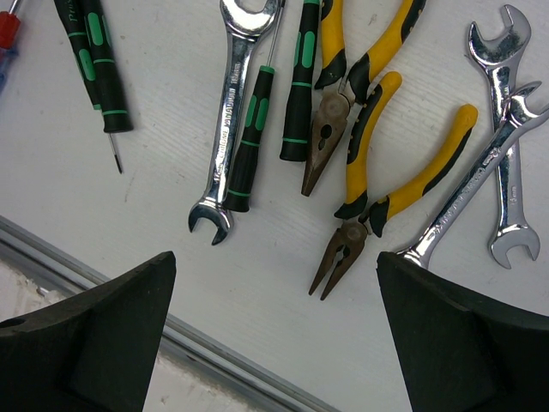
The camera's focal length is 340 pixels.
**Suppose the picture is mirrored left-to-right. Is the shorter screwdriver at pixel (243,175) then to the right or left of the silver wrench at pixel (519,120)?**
Right.

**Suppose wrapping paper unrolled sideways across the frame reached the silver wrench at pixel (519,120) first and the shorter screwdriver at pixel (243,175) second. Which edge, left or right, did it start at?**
Right.

